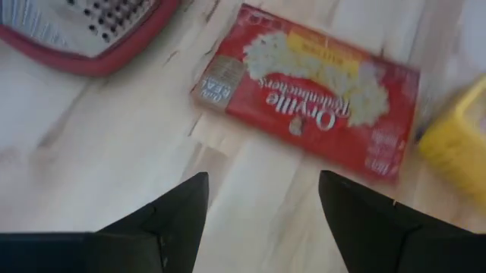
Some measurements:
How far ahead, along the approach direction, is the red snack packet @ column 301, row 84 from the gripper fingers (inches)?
3.8 in along the approach axis.

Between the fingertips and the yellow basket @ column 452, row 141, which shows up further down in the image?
The fingertips are further down in the image.

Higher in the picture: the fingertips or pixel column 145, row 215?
The fingertips are higher in the picture.

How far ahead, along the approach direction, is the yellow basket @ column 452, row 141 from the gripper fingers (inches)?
1.8 in along the approach axis.

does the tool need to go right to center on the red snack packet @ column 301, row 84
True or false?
True.

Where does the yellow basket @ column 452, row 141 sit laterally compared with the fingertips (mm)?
119 mm right.

